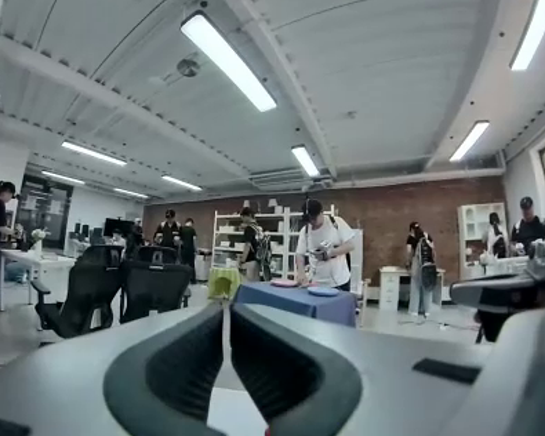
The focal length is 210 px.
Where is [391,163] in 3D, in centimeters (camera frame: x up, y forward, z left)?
(115.0, 442.3, -266.6)

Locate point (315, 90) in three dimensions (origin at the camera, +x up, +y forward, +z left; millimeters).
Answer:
(1484, 2245, -560)

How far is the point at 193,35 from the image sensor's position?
3.503ft

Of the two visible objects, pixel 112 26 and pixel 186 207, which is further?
pixel 186 207

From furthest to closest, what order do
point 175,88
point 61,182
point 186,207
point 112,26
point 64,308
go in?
point 186,207, point 61,182, point 175,88, point 112,26, point 64,308

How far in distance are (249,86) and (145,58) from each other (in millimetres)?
1144

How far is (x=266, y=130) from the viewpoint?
10.345ft

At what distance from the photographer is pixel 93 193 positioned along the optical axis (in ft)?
13.27

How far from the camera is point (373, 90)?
220.2 centimetres

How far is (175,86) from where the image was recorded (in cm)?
198.8

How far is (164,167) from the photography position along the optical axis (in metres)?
4.53

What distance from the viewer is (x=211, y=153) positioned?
372.1cm

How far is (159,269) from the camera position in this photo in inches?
50.40

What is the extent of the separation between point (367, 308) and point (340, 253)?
2.77 metres

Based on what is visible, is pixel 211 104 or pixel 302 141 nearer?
pixel 211 104

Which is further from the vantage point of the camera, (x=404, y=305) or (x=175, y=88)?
(x=404, y=305)

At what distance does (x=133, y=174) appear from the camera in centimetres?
445.9

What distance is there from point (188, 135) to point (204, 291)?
333.5cm

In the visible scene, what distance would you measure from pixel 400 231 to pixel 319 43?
13.243 ft

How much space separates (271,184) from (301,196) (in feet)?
2.61

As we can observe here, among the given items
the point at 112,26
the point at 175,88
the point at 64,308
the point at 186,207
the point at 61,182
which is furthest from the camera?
the point at 186,207

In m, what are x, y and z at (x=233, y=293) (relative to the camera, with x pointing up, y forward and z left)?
(-1.452, 3.851, 0.699)

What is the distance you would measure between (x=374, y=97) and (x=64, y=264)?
4.24 metres
